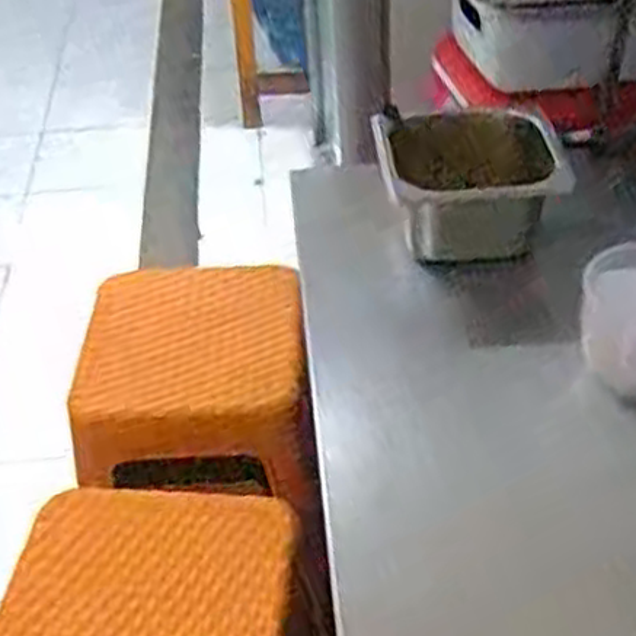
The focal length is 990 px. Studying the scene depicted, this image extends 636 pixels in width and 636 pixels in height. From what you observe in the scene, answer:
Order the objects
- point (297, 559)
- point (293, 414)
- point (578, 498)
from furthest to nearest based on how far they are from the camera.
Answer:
point (293, 414), point (297, 559), point (578, 498)

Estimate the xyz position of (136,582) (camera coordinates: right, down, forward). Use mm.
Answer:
(-179, 262, 1016)

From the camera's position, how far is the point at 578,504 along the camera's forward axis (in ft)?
2.715

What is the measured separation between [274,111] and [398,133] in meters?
1.623

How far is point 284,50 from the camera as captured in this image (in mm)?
2885

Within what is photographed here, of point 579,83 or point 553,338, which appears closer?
point 553,338

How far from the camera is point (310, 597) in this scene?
966 millimetres

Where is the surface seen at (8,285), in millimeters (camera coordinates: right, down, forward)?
(-712, -76, 2345)

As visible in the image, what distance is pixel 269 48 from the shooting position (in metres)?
2.788

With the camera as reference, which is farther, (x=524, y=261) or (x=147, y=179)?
(x=147, y=179)

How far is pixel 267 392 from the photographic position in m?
1.188

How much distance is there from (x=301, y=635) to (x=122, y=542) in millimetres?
217

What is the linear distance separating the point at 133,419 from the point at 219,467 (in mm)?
116

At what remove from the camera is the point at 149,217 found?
2.535 metres

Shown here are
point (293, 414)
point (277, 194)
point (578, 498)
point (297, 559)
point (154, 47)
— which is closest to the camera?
point (578, 498)

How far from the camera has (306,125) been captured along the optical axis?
248.0cm

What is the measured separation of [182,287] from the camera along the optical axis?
4.180 ft

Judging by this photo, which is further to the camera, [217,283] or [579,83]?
[217,283]

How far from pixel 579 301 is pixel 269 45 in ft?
6.959

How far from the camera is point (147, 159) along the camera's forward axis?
2.517 m

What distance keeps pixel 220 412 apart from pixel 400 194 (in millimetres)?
408

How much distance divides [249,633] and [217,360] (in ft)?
1.144

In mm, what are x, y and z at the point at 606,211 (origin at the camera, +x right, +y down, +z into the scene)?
(333, -123, 1126)
